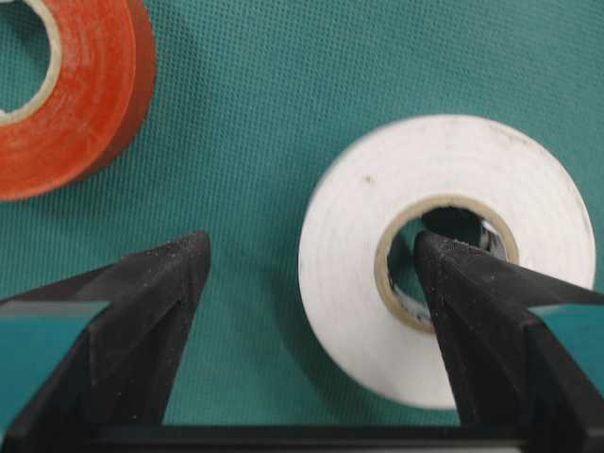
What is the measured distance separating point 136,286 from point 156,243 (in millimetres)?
59

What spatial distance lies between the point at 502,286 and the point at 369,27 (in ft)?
0.277

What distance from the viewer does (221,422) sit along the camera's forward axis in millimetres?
182

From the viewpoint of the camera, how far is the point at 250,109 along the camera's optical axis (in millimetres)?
168

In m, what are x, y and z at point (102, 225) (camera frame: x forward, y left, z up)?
(0.174, 0.055, -0.001)

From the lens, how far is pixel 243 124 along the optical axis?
16.8 centimetres

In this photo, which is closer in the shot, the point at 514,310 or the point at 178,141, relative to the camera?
the point at 514,310

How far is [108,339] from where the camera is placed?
0.101 m

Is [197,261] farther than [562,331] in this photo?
Yes

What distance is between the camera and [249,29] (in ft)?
0.540

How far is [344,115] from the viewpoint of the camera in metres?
0.167

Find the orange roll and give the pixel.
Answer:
[76,85]

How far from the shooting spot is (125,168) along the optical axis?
0.171m

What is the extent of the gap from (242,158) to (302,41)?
0.036 m

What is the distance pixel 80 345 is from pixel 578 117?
0.142 m

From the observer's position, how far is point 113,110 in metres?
0.150

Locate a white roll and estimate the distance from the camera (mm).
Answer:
[359, 245], 153 mm

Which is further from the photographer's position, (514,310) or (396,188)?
(396,188)

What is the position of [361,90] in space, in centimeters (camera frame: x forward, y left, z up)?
(16.6, -1.9, 3.7)
